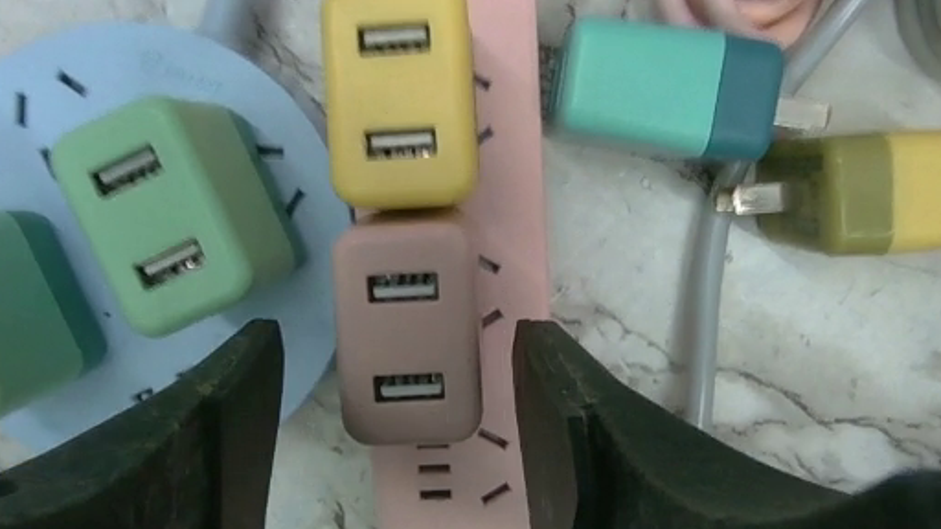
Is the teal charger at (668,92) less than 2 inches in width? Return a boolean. true
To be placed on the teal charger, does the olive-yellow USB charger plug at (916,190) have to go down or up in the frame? up
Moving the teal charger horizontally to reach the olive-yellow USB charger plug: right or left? right
